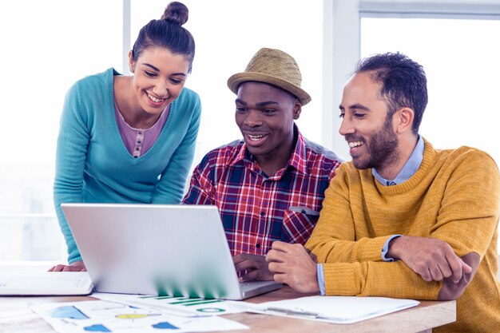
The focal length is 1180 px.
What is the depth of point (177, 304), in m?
2.157
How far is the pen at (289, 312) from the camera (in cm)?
208.6
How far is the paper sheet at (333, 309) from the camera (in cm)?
212.1
